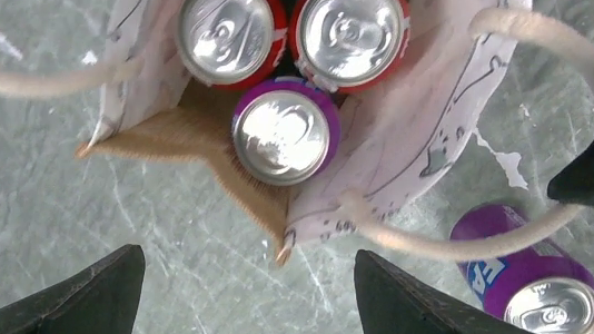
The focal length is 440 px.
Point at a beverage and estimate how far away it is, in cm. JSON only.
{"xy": [231, 32], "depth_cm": 23.4}
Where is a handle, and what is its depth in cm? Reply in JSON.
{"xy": [521, 25], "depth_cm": 17.9}
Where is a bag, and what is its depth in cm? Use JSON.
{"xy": [157, 116], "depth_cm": 30.0}
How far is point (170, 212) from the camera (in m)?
0.407
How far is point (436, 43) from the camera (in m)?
0.257
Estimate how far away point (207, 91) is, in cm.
35.5
